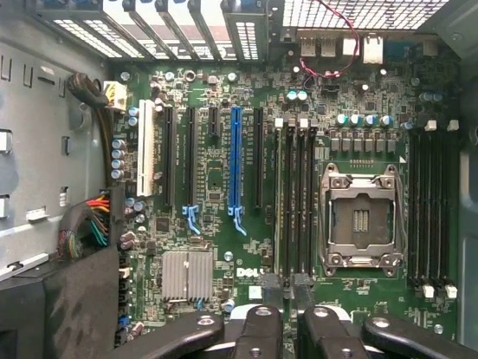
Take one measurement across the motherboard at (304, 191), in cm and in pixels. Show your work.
Physical span ≈ 30.6 cm
Opposite edges: (126, 191), (456, 191)
Span in the image = 456 - 126 = 330 px
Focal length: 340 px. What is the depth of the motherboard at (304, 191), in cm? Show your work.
Distance = focal length × physical span / span in the image = 340 × 30.6 / 330 = 31.5 cm
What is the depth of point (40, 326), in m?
0.198
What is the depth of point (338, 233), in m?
0.313
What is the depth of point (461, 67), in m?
0.317
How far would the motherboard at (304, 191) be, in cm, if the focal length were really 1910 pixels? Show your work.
Distance = focal length × physical span / span in the image = 1910 × 30.6 / 330 = 177.1 cm
